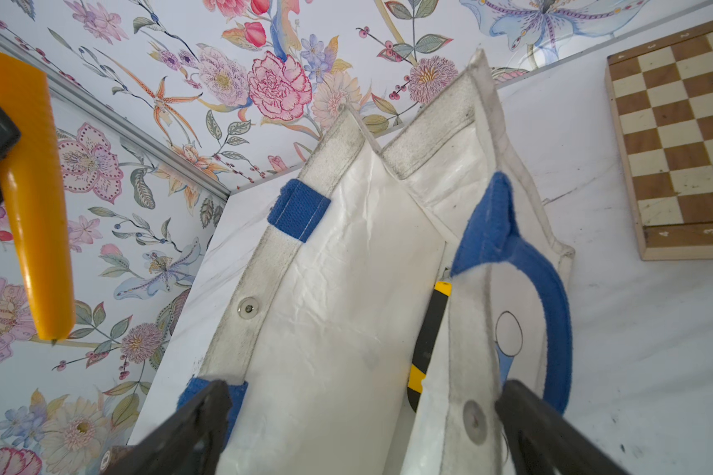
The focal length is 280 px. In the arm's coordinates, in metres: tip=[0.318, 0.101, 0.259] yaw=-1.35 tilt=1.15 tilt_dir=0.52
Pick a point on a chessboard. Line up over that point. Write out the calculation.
Chessboard: at (689, 85)
Spot straight below the gripper: (503, 428)
Offset right in the image ≈ 0.249 m
Offset up in the image ≈ 0.266 m
Image right, in the arm's axes = (cos(yaw), sin(yaw)) = (cos(-1.35), sin(-1.35)) = (0.219, -0.976)
Image up, in the arm's axes = (-sin(yaw), cos(yaw)) = (0.976, 0.219)
Move = offset right × image right + offset up × image up = 0.249 × (0.219, -0.976) + 0.266 × (0.976, 0.219) = (0.314, -0.185) m
Target = tip + move = (0.318, 0.101) + (0.314, -0.185) = (0.632, -0.084) m
Distance to move = √(0.314² + (-0.185)²) = 0.364 m
Already lined up (within 0.02 m)? 0.364 ≥ 0.02, so no
